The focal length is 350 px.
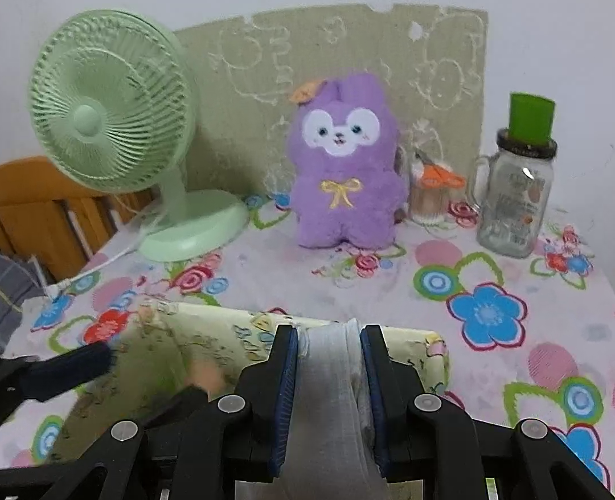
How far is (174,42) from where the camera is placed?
27.3 cm

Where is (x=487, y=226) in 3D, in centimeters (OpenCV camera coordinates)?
(21.0, -2.8, 37.2)

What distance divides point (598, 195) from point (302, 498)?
590 millimetres

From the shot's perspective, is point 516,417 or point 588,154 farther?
point 588,154

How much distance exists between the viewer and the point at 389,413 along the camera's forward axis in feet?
0.238

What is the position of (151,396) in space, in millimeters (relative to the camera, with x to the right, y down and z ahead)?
(-111, 102, 214)

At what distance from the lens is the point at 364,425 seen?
3.56 inches

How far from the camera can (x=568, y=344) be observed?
0.255m

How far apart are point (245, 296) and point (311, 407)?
278 mm

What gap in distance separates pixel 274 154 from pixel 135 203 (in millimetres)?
276

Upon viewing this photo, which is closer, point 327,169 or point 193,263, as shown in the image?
point 327,169

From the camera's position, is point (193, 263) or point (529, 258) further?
point (193, 263)

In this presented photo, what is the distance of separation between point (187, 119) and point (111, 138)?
82mm

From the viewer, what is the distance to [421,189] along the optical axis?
415mm

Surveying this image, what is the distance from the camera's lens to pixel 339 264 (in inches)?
15.58

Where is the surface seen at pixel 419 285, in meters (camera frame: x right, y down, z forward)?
(0.117, 0.037, 0.353)

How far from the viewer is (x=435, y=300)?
33.2 centimetres

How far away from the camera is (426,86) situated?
1.343ft

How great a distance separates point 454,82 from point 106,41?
0.412m

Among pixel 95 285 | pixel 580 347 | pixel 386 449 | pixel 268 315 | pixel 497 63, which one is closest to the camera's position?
pixel 386 449

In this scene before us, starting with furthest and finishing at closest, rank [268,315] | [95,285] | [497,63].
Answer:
[95,285] > [497,63] > [268,315]

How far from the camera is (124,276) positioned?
41.9cm

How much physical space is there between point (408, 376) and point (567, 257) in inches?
15.67
